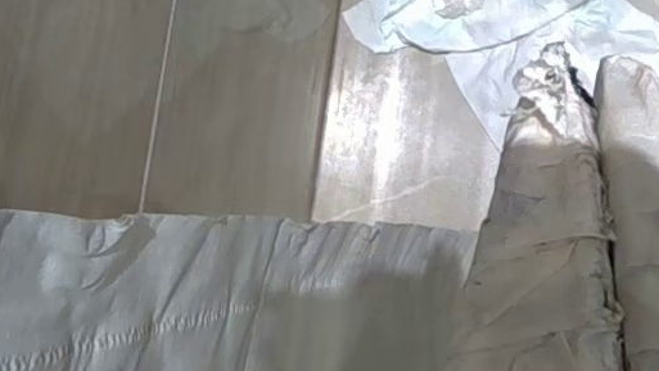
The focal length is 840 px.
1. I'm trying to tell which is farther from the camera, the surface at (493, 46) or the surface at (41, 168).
the surface at (493, 46)
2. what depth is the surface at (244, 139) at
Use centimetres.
approx. 50.7 cm
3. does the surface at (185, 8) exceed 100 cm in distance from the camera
no
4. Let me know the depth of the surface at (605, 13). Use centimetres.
approx. 61.1 cm
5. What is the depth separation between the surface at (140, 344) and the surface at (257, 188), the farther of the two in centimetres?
approx. 35.6 cm
